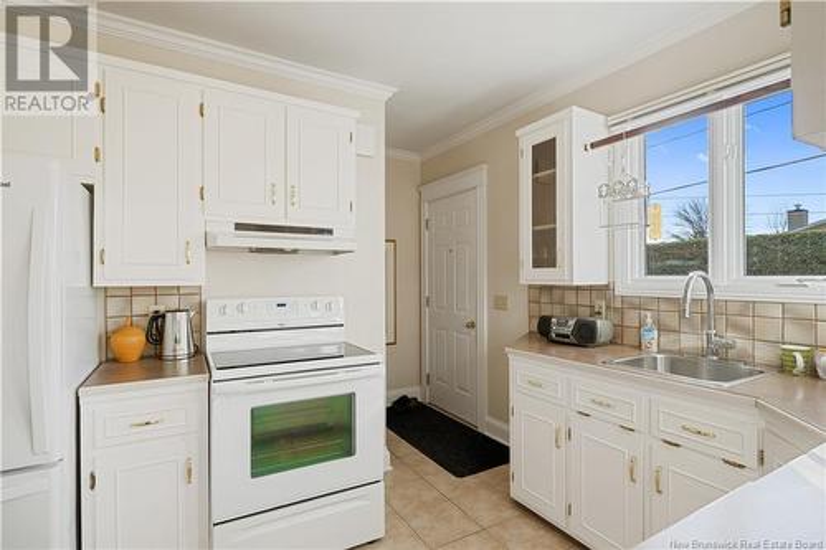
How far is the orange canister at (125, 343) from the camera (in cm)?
205.5
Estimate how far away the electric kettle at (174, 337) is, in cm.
216.2
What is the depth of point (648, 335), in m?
2.254
